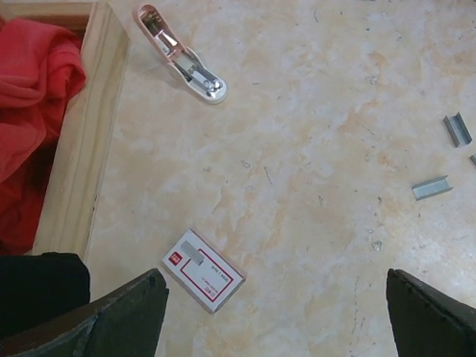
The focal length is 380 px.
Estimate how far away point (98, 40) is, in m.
0.358
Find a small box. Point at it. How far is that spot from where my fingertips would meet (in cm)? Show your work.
Where the fingertips would meet: pixel (276, 280), depth ~ 14.9 cm
Small box: pixel (210, 279), depth ~ 32.6 cm
Ahead = object depth - fingertip depth = 32.6 - 14.9 = 17.7 cm
Right of the fingertips ~ -5.7 cm
Down from the fingertips ~ 2.2 cm
Distance = sqrt(ahead**2 + right**2 + down**2) = sqrt(17.7**2 + (-5.7)**2 + 2.2**2) = 18.7 cm
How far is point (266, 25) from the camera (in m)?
0.407
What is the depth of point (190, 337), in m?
0.328
